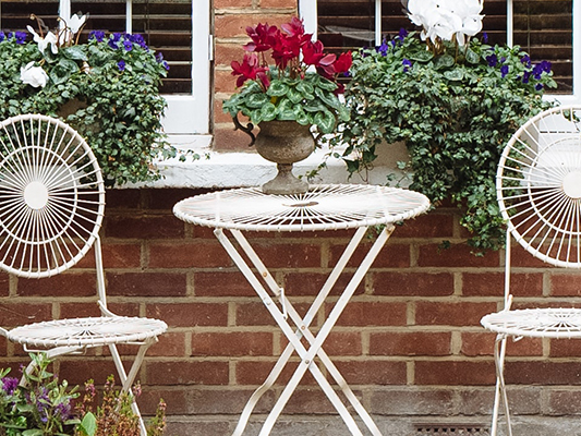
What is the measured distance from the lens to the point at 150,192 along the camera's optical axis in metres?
4.78

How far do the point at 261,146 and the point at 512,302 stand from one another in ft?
4.10

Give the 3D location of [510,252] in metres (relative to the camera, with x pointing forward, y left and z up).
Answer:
(4.80, -0.76, -0.12)

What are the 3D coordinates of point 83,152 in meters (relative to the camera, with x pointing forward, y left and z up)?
(4.60, 0.69, 0.22)

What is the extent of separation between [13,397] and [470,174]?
6.17ft

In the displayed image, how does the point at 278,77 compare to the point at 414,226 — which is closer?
the point at 278,77

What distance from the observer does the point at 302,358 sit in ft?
13.5

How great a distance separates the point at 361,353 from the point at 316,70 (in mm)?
1178

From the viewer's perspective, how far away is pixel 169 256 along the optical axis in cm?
481

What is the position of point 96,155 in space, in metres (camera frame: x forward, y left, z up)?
(4.53, 0.64, 0.21)

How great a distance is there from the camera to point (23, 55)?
4.55 meters

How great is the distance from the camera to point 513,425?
485 centimetres

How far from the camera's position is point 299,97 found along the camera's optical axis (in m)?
4.05

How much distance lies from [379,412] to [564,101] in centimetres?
127

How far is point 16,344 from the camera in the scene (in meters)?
4.78

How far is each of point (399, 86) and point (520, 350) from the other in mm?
1067

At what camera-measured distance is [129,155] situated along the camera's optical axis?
14.7 ft

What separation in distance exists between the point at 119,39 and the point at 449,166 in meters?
1.17

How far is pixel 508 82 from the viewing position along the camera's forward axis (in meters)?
4.56
